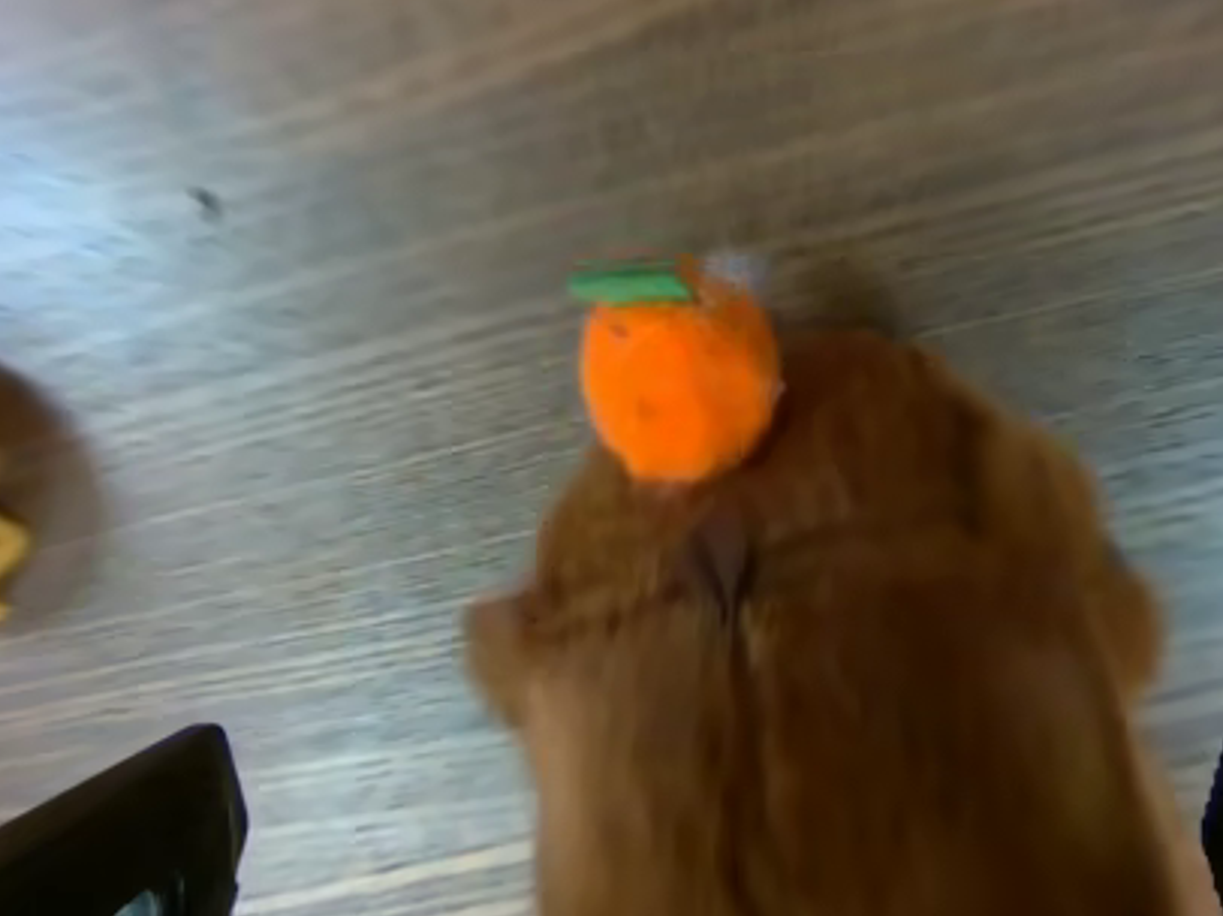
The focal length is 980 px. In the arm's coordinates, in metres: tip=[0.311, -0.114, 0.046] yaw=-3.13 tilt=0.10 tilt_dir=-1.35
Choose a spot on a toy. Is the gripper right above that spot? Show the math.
Toy: pixel (832, 694)
Spot straight below the gripper: (729, 777)
Offset right in the picture ≈ 0.009 m
Offset up in the picture ≈ 0.012 m
Picture right, in the arm's axes = (cos(yaw), sin(yaw)) = (cos(-3.13), sin(-3.13)) = (-1.000, -0.012)
Picture up, in the arm's axes = (-sin(yaw), cos(yaw)) = (0.012, -1.000)
Move = offset right × picture right + offset up × picture up = 0.009 × (-1.000, -0.012) + 0.012 × (0.012, -1.000) = (-0.009, -0.012) m
Goal = tip + move = (0.311, -0.114) + (-0.009, -0.012) = (0.302, -0.126) m
Length of the move = √((-0.009)² + (-0.012)²) = 0.015 m
Lined up (within 0.02 m)? 0.015 < 0.02, so yes
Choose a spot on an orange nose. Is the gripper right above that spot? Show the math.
Orange nose: pixel (676, 387)
Spot straight below the gripper: (729, 777)
Offset right in the picture ≈ -0.006 m
Offset up in the picture ≈ 0.036 m
Picture right, in the arm's axes = (cos(yaw), sin(yaw)) = (cos(-3.13), sin(-3.13)) = (-1.000, -0.012)
Picture up, in the arm's axes = (-sin(yaw), cos(yaw)) = (0.012, -1.000)
Move = offset right × picture right + offset up × picture up = -0.006 × (-1.000, -0.012) + 0.036 × (0.012, -1.000) = (0.006, -0.036) m
Goal = tip + move = (0.311, -0.114) + (0.006, -0.036) = (0.317, -0.150) m
Length of the move = √(0.006² + (-0.036)²) = 0.036 m
Lined up (within 0.02 m)? 0.036 ≥ 0.02, so no
